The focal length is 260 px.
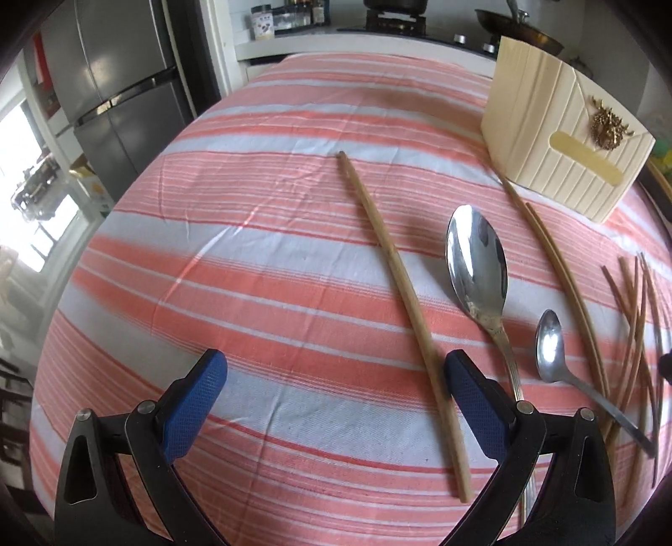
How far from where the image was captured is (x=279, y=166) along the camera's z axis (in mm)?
185

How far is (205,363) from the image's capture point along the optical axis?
92 mm

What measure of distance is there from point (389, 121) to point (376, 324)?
20.7 centimetres

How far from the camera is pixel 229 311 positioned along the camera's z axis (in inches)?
4.93

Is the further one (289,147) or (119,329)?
(289,147)

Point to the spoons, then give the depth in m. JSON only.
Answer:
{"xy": [477, 261], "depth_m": 0.119}

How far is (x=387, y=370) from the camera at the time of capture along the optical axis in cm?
10.9

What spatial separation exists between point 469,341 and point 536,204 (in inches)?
5.82

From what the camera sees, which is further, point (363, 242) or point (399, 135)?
point (399, 135)

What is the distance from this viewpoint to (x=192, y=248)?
0.148m

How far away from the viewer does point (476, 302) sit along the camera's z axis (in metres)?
0.118

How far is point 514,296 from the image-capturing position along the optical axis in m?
0.124

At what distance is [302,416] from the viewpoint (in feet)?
0.325

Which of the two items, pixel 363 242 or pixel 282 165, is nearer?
pixel 363 242

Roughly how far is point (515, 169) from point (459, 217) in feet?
0.384

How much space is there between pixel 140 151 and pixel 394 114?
100.9 cm

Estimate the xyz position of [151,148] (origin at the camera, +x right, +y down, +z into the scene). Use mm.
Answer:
(-682, -483, 701)

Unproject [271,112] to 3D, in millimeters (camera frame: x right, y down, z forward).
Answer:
(-69, -184, 241)
